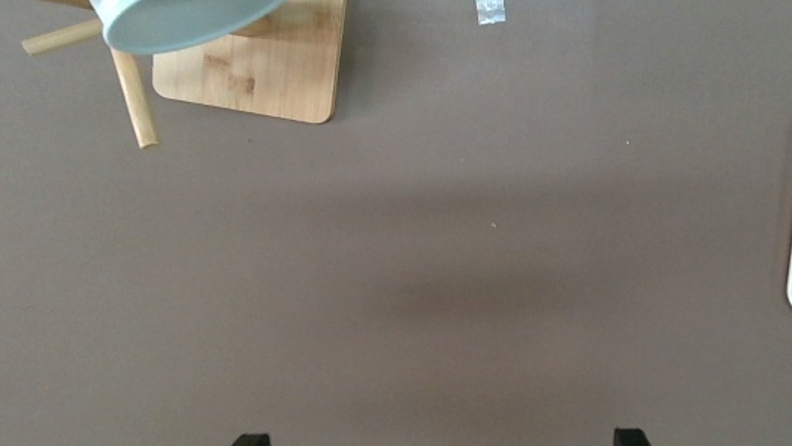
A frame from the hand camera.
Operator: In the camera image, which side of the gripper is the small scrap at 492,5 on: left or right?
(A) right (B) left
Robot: A
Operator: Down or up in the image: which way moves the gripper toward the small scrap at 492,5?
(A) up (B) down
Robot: A
